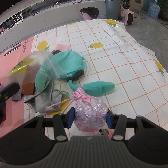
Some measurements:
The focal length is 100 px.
**Where along the depth axis is the lemon-print cloth at pixel x=117, y=54, counting from the camera? A rough figure will do.**
11in

**Which is at a greater distance from the camera, the teal plush toy at pixel x=68, y=66 or the pink embroidered drawstring pouch at pixel x=90, y=112?**
the teal plush toy

**the camera and the spot at x=124, y=85 more than 20in apart?**
no

**Compute the depth of the spot at x=58, y=92 in camera coordinates. A rough figure will do.**
9in

